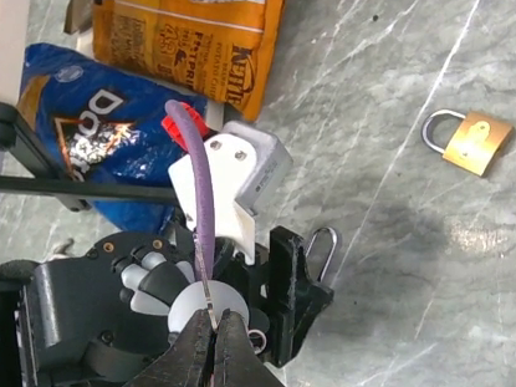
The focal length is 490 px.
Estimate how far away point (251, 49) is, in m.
0.428
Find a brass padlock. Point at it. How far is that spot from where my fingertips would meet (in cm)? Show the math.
Where the fingertips would meet: at (216, 320), depth ~ 14.9 cm
Brass padlock: at (480, 135), depth ~ 32.4 cm
Ahead = object depth - fingertip depth = 32.4 - 14.9 = 17.5 cm
Right of the fingertips ~ 17.0 cm
Down from the fingertips ~ -10.2 cm
Total distance = sqrt(ahead**2 + right**2 + down**2) = sqrt(17.5**2 + 17.0**2 + (-10.2)**2) = 26.4 cm
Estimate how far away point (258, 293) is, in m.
0.298
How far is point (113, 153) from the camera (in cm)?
48.1
